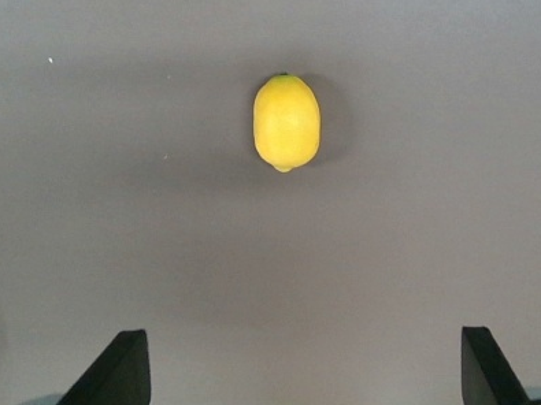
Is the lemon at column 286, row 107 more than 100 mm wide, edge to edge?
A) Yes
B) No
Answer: B) No
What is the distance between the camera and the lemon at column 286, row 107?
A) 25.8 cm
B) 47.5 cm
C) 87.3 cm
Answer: B) 47.5 cm
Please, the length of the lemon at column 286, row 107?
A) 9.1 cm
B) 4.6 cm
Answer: A) 9.1 cm
